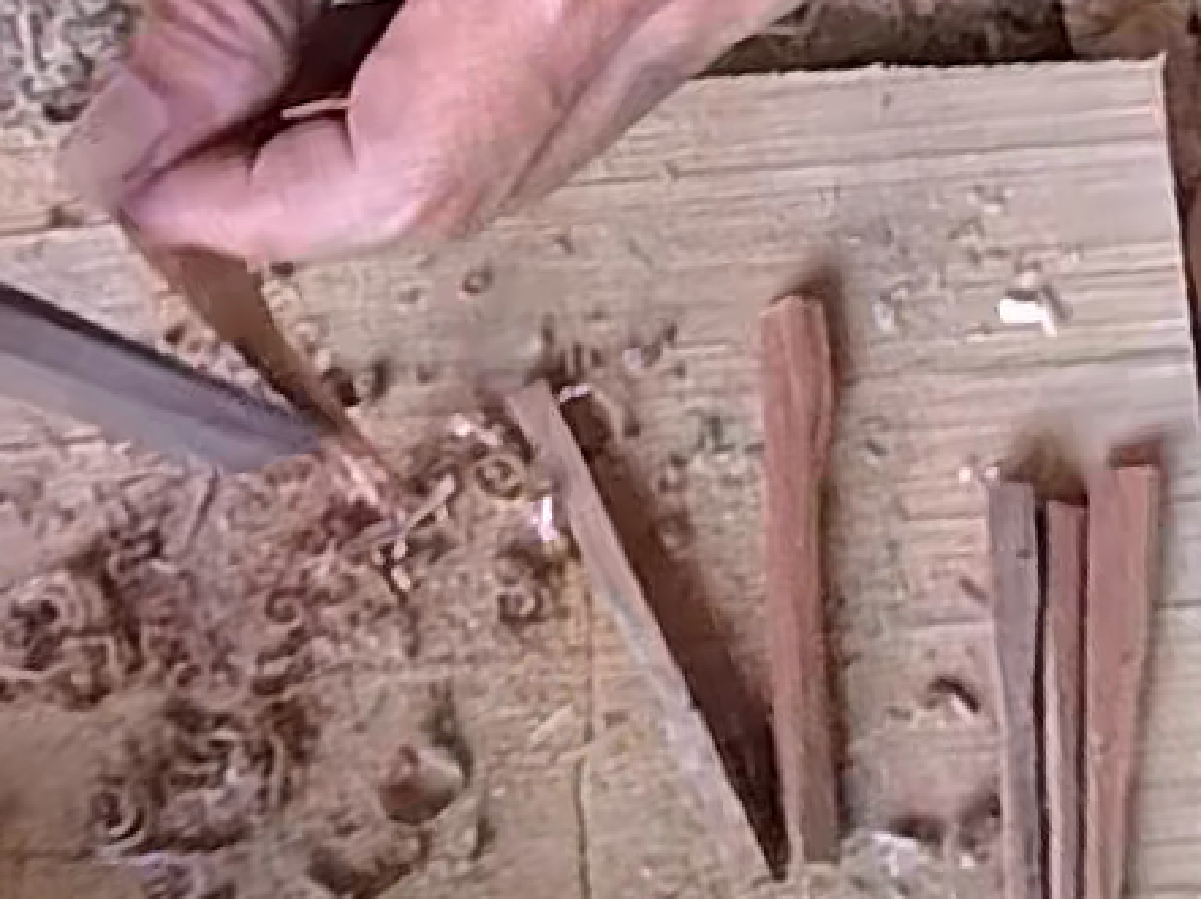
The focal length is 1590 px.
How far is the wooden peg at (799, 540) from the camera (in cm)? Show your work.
Opposite edges: (799, 288), (803, 863)
True size ≈ 10.8 cm
Apparent size = √((803 − 799)² + (863 − 288)²) = 575 px
Distance from the camera = focal length × true size / apparent size = 1590 × 10.8 / 575 = 29.9 cm
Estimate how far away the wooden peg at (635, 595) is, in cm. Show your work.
Opposite edges: (536, 378), (783, 863)
True size ≈ 10.2 cm
Apparent size = √((783 − 536)² + (863 − 378)²) = 544 px
Distance from the camera = focal length × true size / apparent size = 1590 × 10.2 / 544 = 29.8 cm
